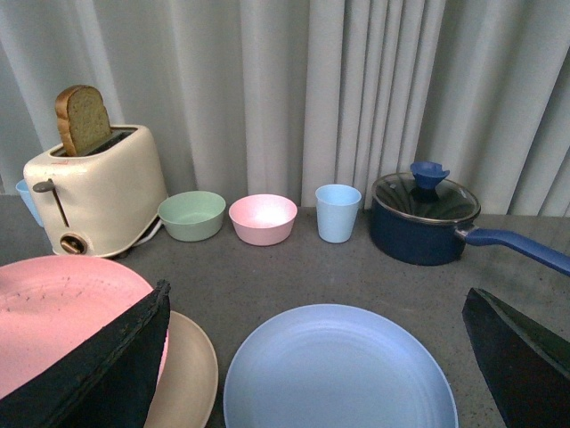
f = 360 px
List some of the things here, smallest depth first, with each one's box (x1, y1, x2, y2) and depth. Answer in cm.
1. beige plate: [144, 311, 218, 428], 34.6 cm
2. light blue plate: [224, 304, 459, 428], 38.4 cm
3. cream toaster: [24, 125, 167, 257], 48.4 cm
4. dark blue saucepan: [371, 162, 570, 276], 50.6 cm
5. bread slice: [55, 85, 111, 156], 51.9 cm
6. light blue cup: [315, 184, 362, 243], 54.5 cm
7. light blue cup: [16, 179, 44, 227], 56.7 cm
8. gray curtain: [0, 0, 570, 217], 62.3 cm
9. pink bowl: [229, 194, 297, 246], 64.1 cm
10. green bowl: [158, 191, 226, 242], 64.9 cm

